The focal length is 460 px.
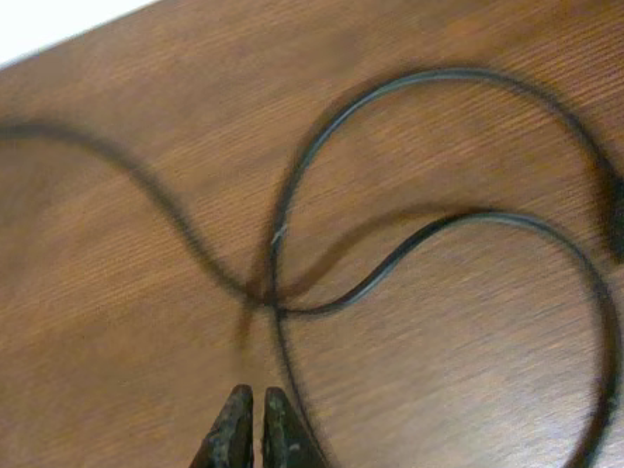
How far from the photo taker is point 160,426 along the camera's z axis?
0.736 feet

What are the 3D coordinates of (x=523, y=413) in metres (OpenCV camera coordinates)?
(0.104, 0.089, 0.236)

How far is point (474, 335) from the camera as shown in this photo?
0.239 m

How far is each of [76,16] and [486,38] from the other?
0.221 meters

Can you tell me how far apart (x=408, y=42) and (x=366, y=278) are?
129 millimetres

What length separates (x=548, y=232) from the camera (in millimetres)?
246

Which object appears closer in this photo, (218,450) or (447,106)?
(218,450)

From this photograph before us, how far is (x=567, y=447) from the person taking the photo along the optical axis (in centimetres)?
23.5

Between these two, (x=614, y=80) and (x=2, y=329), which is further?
(x=614, y=80)

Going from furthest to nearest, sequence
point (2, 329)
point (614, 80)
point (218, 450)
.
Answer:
point (614, 80), point (2, 329), point (218, 450)

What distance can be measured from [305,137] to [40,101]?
0.149 meters

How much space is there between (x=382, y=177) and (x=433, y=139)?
0.110 ft

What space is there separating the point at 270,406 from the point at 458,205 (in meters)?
0.190

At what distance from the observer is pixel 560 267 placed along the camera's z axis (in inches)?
9.64

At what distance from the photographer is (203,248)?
23.5 centimetres

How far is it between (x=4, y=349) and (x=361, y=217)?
0.201 m

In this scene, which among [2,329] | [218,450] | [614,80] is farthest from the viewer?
[614,80]

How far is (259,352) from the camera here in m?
0.231

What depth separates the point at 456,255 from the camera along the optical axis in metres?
0.243

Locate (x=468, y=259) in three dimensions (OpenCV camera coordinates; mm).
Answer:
(79, 13, 243)

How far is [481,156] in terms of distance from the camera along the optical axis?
0.816 feet

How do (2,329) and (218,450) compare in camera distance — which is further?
(2,329)

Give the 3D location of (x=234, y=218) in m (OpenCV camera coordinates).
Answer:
(-0.041, -0.008, 0.238)
